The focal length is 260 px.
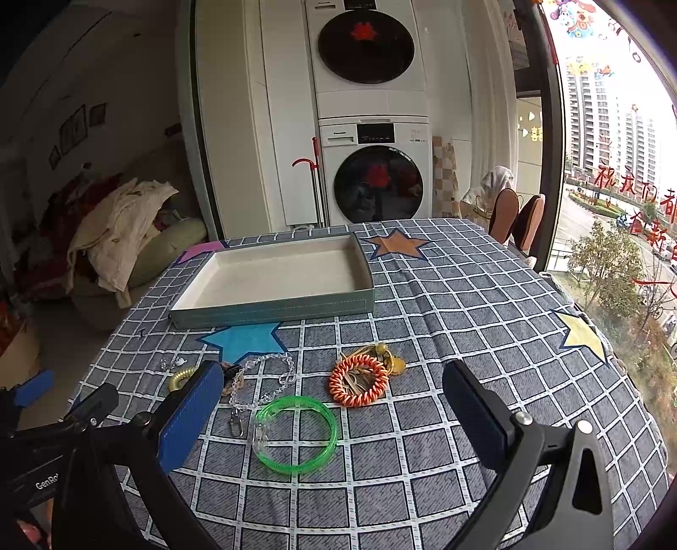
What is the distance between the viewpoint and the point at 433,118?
1212 millimetres

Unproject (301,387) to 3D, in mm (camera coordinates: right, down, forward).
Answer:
(-30, 98, 246)

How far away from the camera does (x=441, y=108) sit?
3.867 ft

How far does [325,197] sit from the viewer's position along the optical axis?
134.5 cm

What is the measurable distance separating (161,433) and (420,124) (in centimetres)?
150.9

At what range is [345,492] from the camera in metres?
0.151

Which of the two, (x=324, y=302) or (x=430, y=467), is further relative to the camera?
(x=324, y=302)

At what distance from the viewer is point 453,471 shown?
5.89 inches

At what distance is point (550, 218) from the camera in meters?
0.855

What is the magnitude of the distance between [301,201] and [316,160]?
36.3cm

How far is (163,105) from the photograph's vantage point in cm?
145.4

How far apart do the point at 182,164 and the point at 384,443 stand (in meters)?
1.680

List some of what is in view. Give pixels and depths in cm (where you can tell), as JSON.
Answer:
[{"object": "green bangle", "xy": [296, 436]}, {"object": "clear bead chain", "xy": [270, 372]}, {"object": "small silver earring", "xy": [171, 363], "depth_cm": 28.1}, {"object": "orange coil hair tie", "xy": [360, 380]}]

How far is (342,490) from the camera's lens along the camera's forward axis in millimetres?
152

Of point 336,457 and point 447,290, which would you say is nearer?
point 336,457

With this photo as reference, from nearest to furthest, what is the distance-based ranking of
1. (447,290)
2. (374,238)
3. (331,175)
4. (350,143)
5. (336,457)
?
1. (336,457)
2. (447,290)
3. (374,238)
4. (350,143)
5. (331,175)

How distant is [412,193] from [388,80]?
66.1 cm

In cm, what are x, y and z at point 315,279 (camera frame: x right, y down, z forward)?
(-2.5, -1.5, 41.7)
